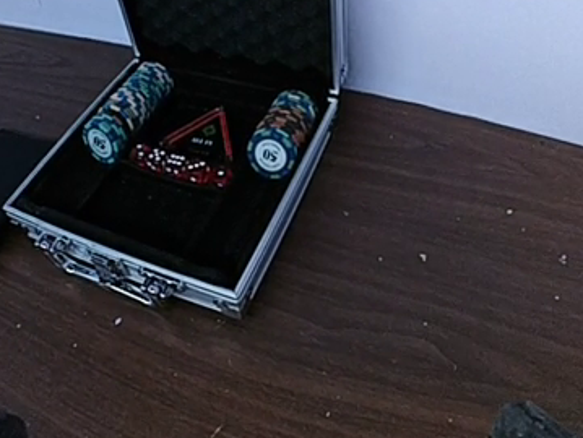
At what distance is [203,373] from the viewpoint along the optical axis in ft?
1.16

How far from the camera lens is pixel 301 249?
409 millimetres

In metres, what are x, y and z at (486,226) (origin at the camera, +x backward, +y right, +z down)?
(-0.414, 0.152, 0.008)

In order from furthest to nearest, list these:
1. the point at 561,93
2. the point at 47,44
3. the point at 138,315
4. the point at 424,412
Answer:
the point at 47,44, the point at 561,93, the point at 138,315, the point at 424,412

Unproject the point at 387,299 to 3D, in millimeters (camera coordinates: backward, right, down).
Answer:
(-381, 67, 57)

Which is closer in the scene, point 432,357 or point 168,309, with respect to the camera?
point 432,357

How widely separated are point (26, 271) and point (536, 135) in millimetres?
455

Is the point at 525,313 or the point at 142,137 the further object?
the point at 142,137

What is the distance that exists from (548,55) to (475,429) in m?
0.30

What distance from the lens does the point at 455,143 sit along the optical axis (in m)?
0.47

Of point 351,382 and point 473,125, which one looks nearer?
point 351,382

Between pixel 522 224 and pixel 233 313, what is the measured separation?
0.23m

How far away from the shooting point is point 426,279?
38.9 centimetres

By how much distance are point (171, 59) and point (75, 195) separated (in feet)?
0.53

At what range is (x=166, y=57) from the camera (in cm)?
49.2

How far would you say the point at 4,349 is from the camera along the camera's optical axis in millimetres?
361

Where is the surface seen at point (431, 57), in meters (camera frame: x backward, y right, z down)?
(-0.459, 0.124, -0.139)

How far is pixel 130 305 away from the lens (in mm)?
384

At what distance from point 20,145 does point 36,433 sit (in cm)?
26.9

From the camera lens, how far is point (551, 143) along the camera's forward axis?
46.3cm

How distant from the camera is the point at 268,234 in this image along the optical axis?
37.1 centimetres

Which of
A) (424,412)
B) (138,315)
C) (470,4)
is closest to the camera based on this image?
(424,412)

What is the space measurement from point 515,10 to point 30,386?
1.513ft
